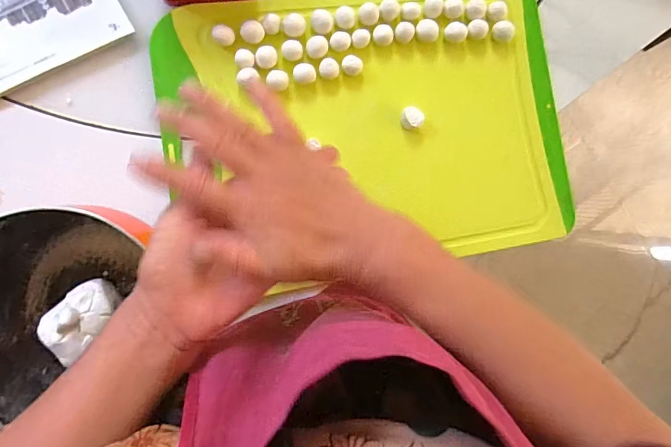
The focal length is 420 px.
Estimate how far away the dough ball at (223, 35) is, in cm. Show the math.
Edge pixels: (211, 35), (235, 35)
Real size ≈ 2.4 cm
Size in the image = 235 − 211 = 24 px
Depth = focal length × real size ÷ size in the image = 420 × 2.4 ÷ 24 = 42.0 cm
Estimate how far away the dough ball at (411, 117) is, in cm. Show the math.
Edge pixels: (400, 117), (425, 117)
Real size ≈ 2.6 cm
Size in the image = 425 − 400 = 25 px
Depth = focal length × real size ÷ size in the image = 420 × 2.6 ÷ 25 = 43.7 cm
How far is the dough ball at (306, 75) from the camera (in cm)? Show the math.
Edge pixels: (292, 73), (316, 73)
Real size ≈ 2.4 cm
Size in the image = 316 − 292 = 24 px
Depth = focal length × real size ÷ size in the image = 420 × 2.4 ÷ 24 = 42.0 cm
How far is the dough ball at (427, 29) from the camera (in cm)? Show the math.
Edge pixels: (427, 18), (427, 43)
Real size ≈ 2.6 cm
Size in the image = 43 − 18 = 25 px
Depth = focal length × real size ÷ size in the image = 420 × 2.6 ÷ 25 = 43.7 cm
